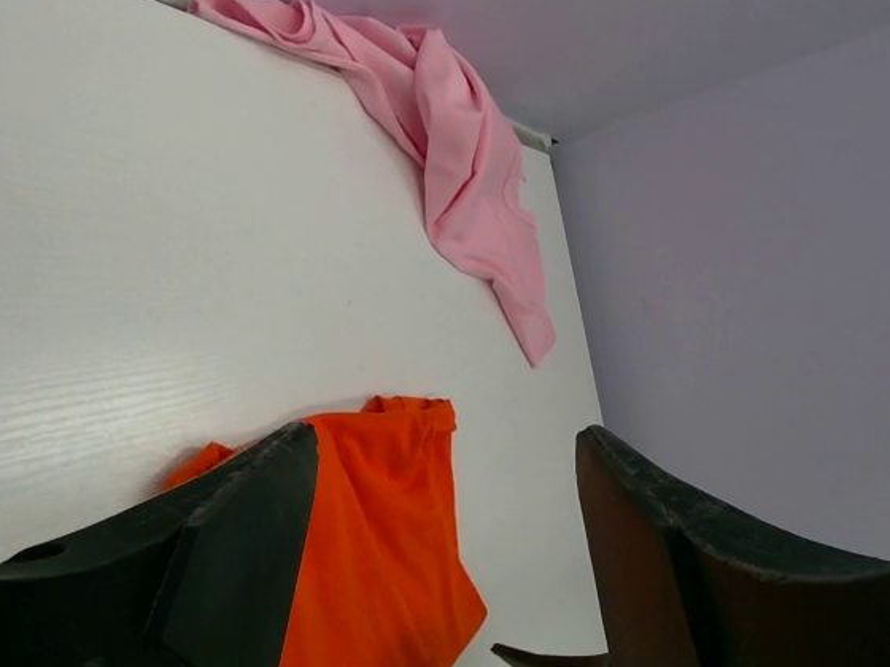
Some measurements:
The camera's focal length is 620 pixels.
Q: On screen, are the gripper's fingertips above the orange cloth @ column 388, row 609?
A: yes
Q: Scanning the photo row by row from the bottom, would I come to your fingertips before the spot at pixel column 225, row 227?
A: yes
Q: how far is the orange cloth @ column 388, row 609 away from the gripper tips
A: 30.5cm
